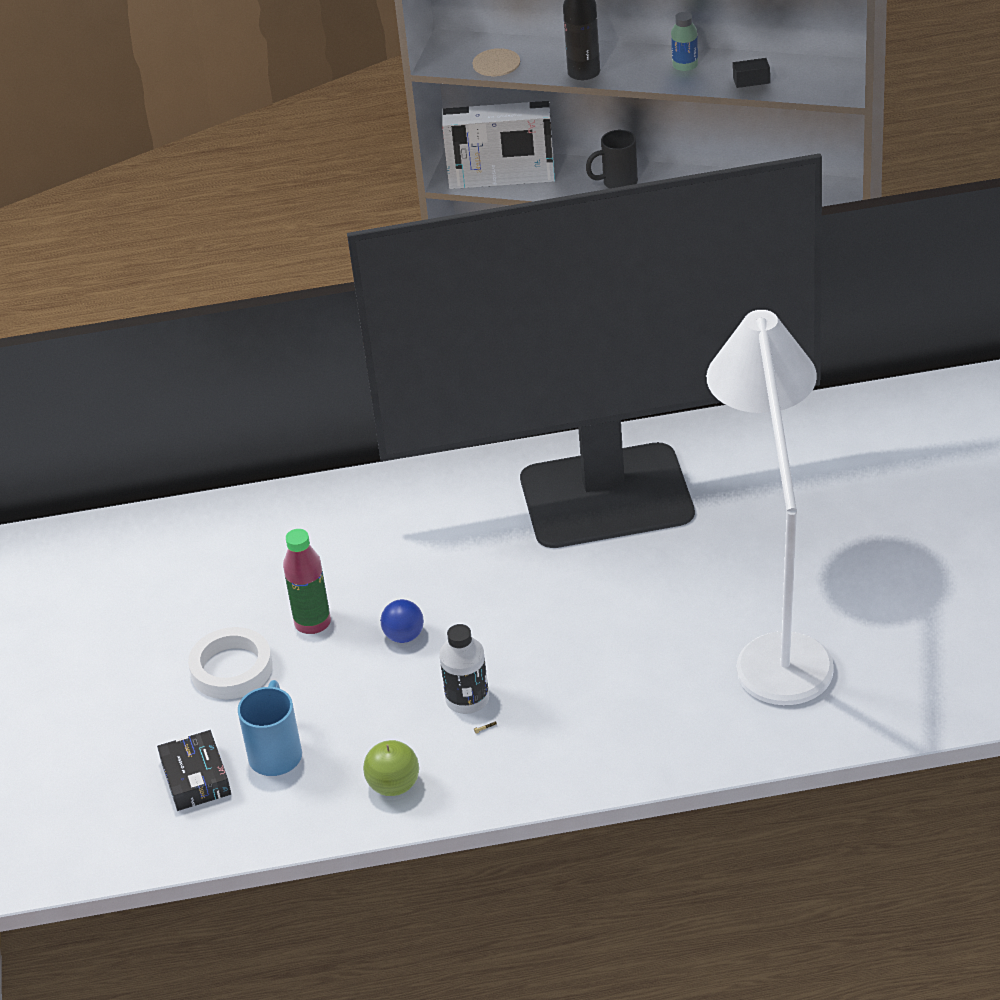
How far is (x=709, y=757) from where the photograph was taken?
3.073m

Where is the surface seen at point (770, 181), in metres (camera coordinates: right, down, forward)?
(0.339, -0.399, 3.129)

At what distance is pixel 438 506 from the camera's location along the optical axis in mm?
3452

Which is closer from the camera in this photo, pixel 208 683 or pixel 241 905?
pixel 208 683

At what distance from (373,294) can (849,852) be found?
4.203 feet

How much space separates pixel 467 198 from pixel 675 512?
151.3 cm

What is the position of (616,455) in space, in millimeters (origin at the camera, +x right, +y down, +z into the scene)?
(158, -61, 3400)

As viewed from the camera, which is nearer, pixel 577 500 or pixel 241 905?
pixel 577 500

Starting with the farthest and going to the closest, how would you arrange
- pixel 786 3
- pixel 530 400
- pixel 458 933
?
pixel 786 3 → pixel 458 933 → pixel 530 400

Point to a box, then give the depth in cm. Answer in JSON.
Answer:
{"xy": [194, 770], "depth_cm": 308.4}

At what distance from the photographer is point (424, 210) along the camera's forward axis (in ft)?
15.732

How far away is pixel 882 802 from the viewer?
3.922 m

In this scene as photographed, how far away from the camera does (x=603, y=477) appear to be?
3422 mm

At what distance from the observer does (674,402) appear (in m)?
3.342

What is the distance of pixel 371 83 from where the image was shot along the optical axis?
5570mm

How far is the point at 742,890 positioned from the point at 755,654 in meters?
0.760

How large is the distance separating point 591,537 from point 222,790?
0.628 metres

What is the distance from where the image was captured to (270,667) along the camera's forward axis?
323.5 cm
